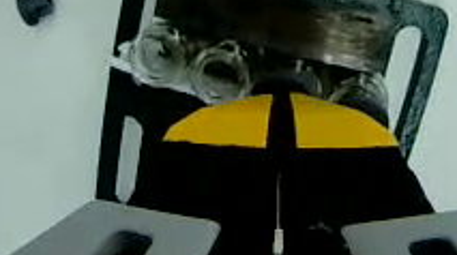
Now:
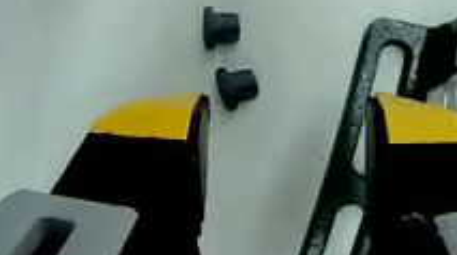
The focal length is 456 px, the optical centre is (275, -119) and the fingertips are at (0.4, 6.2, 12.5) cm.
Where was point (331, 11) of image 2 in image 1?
out of view
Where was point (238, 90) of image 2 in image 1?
[36, 8]
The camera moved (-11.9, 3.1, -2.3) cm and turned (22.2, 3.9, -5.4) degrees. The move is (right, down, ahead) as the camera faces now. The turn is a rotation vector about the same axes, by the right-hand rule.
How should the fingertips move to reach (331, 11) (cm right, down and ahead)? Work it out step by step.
Match in image 1: out of view, so can't triangulate
Estimated depth: about 19.2 cm
Right of the camera: about 2.4 cm
Down from the camera: about 5.7 cm
Offset = (right, down, depth) - fingertips = (2.4, 5.7, 19.2) - (0.4, 6.2, 12.5) = (2.0, -0.5, 6.7) cm
Between the fingers? no
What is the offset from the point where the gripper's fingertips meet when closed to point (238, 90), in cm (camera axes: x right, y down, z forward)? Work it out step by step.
Match in image 1: (36, 8)
Lens distortion: too large to triangulate
Estimated depth: about 16.5 cm
Right of the camera: about -1.4 cm
Down from the camera: about 8.2 cm
Offset = (right, down, depth) - fingertips = (-1.4, 8.2, 16.5) - (0.4, 6.2, 12.5) = (-1.8, 2.0, 4.0) cm
Between the fingers? no
